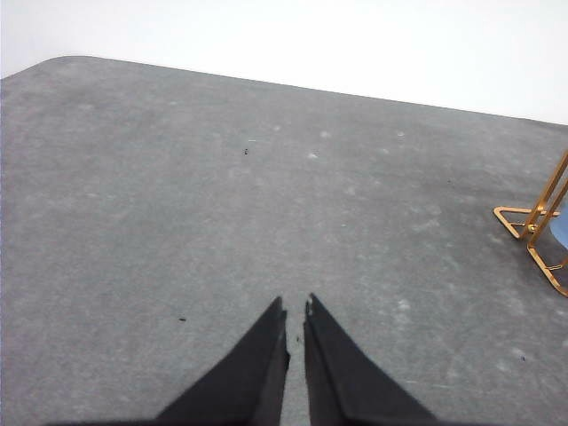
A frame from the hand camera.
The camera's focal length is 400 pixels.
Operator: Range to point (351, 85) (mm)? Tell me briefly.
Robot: Point (351, 85) is at a depth of 701 millimetres.
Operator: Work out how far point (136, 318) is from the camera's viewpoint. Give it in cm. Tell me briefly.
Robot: The distance between the lens and point (136, 318) is 25.1 centimetres.
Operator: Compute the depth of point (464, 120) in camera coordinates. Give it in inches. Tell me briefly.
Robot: The distance from the camera to point (464, 120) is 26.4 inches.
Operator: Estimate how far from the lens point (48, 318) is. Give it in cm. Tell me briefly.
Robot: From the lens, point (48, 318) is about 24.2 centimetres away.
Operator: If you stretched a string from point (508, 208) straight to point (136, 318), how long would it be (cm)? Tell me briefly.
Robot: The real-world distance between point (508, 208) and point (136, 318) is approximately 38.1 centimetres.
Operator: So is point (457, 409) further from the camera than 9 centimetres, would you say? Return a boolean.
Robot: true
